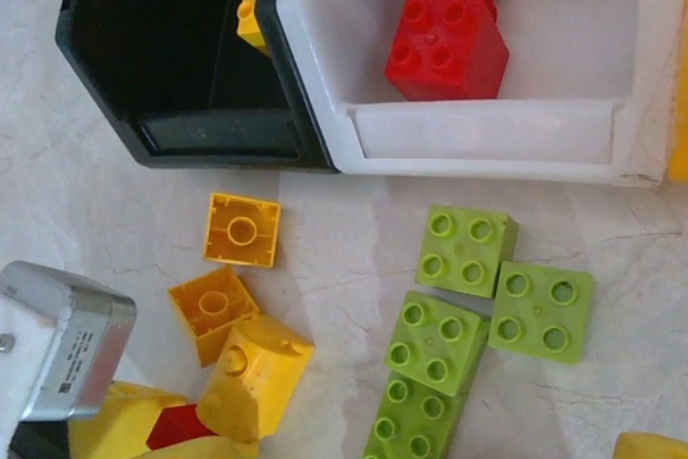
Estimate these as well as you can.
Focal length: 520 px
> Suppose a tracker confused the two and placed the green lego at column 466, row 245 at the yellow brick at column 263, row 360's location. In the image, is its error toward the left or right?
left
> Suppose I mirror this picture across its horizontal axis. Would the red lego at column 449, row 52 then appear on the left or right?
right
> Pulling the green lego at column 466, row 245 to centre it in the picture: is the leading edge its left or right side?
left
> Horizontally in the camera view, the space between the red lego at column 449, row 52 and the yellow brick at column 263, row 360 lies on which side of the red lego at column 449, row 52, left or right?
left
